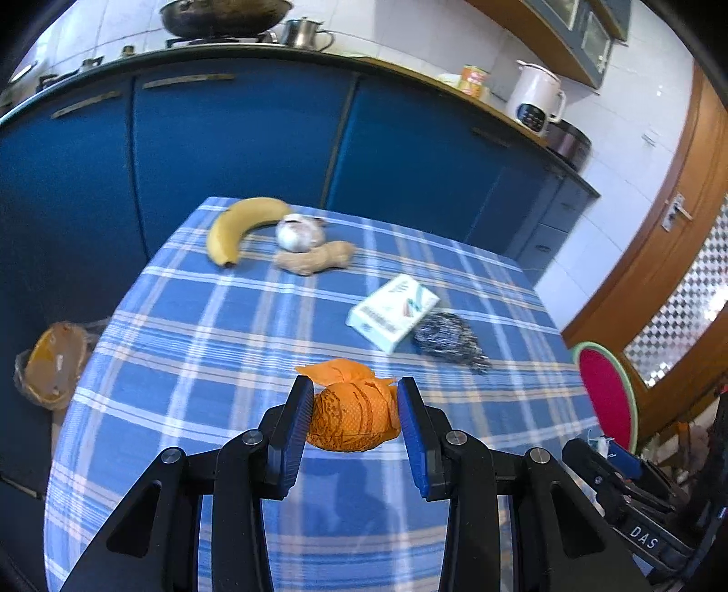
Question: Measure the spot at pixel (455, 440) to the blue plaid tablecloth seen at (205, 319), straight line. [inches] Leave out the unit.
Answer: 8.6

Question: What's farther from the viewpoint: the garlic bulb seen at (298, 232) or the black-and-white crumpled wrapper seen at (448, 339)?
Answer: garlic bulb

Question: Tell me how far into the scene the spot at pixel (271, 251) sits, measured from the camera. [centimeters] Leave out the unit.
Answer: 30.6

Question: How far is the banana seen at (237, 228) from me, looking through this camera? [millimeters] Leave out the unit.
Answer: 286

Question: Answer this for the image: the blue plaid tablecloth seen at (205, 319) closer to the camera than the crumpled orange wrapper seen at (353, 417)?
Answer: no

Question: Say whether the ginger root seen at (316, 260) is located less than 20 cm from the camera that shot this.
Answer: no

